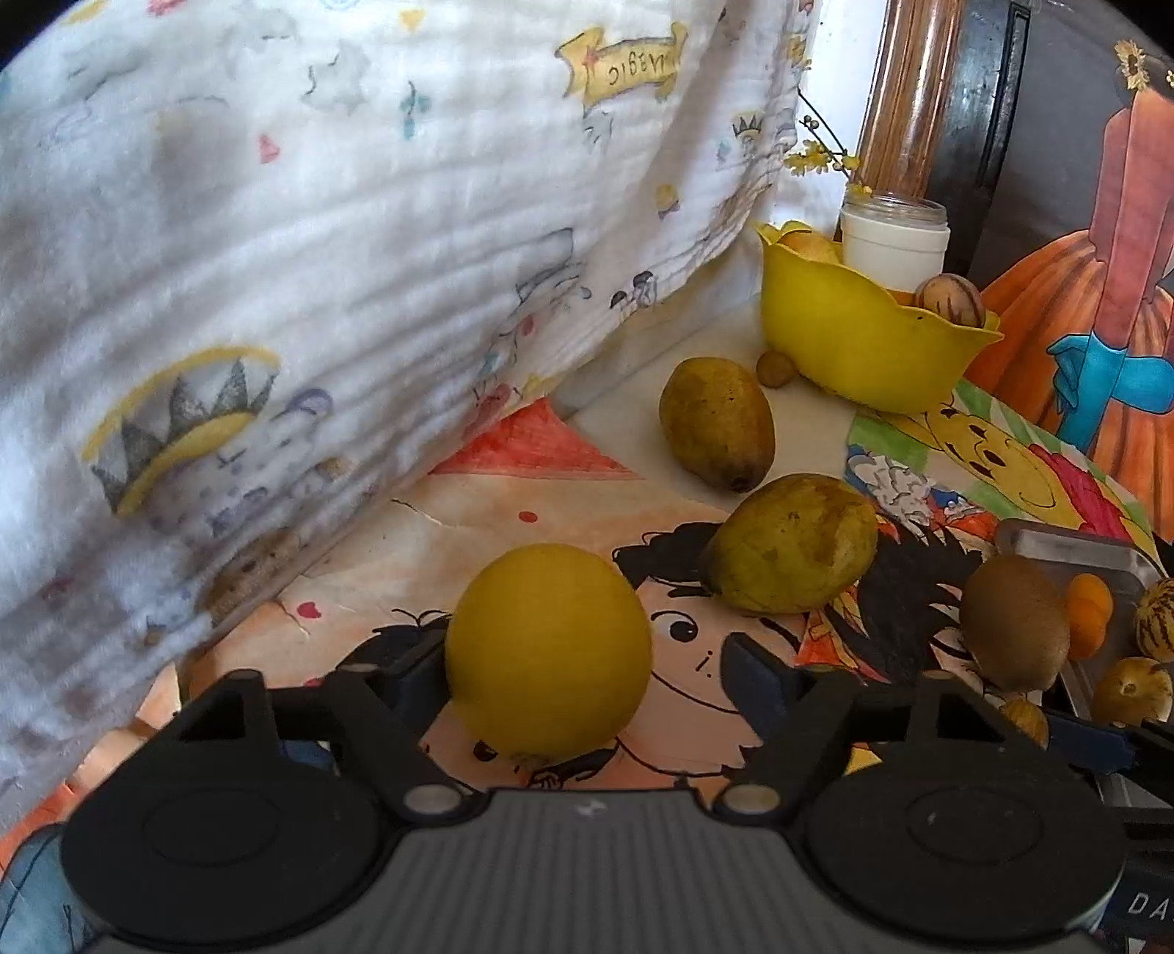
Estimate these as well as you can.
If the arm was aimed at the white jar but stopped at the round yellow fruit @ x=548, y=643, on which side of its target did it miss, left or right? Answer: Left.
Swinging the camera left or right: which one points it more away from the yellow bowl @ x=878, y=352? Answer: Left.
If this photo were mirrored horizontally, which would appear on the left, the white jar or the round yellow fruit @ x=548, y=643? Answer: The white jar.
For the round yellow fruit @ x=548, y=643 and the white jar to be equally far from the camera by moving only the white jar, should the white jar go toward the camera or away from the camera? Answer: Toward the camera.
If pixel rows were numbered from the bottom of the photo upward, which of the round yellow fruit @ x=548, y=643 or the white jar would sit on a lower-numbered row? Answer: The round yellow fruit.
